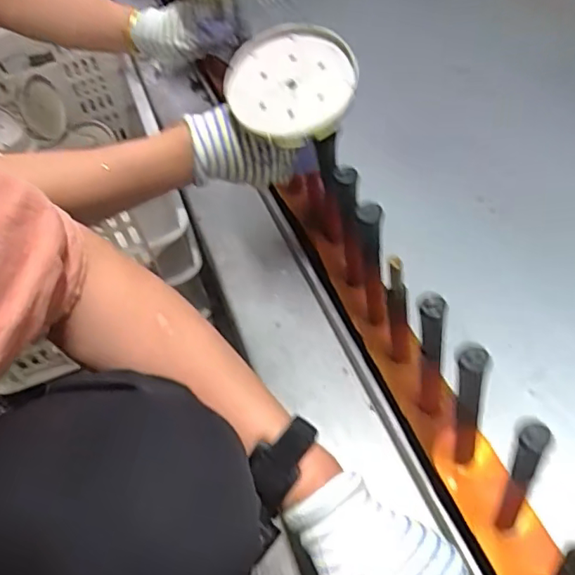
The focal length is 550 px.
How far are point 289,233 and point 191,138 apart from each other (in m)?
0.162

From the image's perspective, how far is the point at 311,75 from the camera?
1.503 ft

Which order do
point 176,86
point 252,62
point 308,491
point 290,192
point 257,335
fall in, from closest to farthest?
point 308,491 < point 252,62 < point 257,335 < point 290,192 < point 176,86

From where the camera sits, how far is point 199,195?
676mm

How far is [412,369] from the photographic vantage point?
1.576ft

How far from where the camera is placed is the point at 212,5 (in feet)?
2.088

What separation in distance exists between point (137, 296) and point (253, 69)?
0.238 m

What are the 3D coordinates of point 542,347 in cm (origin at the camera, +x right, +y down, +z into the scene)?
(46.9, 11.0, 101.2)

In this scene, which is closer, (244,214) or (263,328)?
(263,328)

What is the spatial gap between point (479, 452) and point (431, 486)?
0.046 meters

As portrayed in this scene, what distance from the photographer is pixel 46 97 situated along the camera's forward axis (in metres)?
0.960

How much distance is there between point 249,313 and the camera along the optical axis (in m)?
0.575

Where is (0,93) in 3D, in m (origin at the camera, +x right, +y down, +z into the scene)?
(-0.514, -0.347, 0.972)

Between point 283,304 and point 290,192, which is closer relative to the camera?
point 283,304

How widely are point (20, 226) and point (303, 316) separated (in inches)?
12.46

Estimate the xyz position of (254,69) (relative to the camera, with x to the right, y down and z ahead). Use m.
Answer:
(-0.029, -0.191, 0.471)

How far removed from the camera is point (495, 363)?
1044 mm

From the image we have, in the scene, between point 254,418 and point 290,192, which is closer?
point 254,418

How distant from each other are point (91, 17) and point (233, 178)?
36.9 cm

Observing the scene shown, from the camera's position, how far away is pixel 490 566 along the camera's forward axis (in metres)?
0.384

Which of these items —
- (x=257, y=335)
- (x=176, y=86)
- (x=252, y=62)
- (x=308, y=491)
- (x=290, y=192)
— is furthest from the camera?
(x=176, y=86)

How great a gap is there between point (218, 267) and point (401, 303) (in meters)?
0.254

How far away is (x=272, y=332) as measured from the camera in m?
0.555
